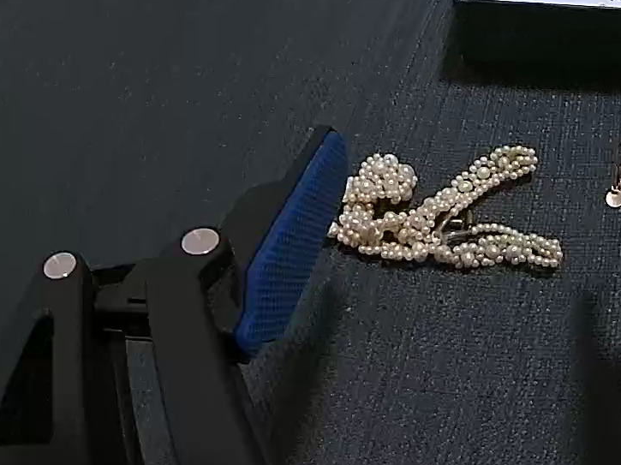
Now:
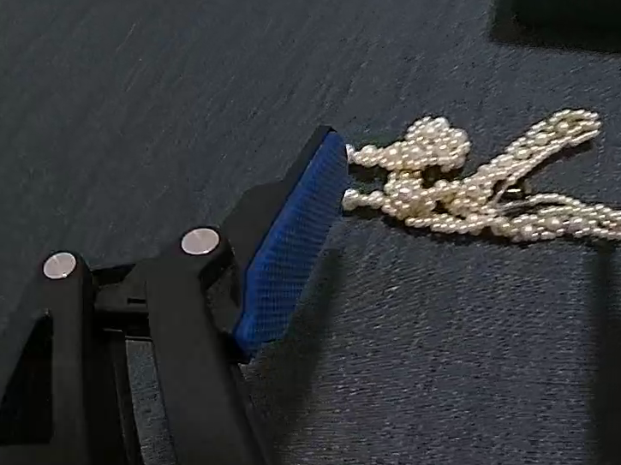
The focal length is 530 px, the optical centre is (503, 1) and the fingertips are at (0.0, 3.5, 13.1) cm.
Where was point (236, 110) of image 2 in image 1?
[212, 144]
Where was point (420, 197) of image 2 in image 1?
[370, 227]
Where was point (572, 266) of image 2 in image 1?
[511, 291]
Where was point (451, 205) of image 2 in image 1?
[399, 234]
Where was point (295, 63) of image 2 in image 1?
[262, 102]
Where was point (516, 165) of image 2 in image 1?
[459, 197]
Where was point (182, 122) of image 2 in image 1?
[168, 152]
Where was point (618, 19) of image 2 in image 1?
[560, 58]
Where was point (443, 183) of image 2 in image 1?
[391, 214]
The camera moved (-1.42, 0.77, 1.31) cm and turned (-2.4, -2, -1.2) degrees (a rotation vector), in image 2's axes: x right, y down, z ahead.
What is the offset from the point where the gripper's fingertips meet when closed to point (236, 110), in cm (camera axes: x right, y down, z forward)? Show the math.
Same point in image 1: (212, 144)
Lens distortion: too large to triangulate
Depth by eye ≈ 18.1 cm
Right of the camera ≈ -10.2 cm
Down from the camera ≈ 4.1 cm
From the fingertips = (right, down, depth) - fingertips = (-10.2, 4.1, 18.1) - (0.0, 3.5, 13.1) = (-10.2, 0.6, 5.0) cm
Between the fingers? no
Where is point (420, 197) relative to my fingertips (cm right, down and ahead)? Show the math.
Same point in image 1: (370, 227)
Lens distortion: too large to triangulate
Depth by eye ≈ 14.5 cm
Right of the camera ≈ -2.4 cm
Down from the camera ≈ 5.7 cm
From the fingertips = (right, down, depth) - fingertips = (-2.4, 5.7, 14.5) - (0.0, 3.5, 13.1) = (-2.4, 2.2, 1.4) cm
Between the fingers? no
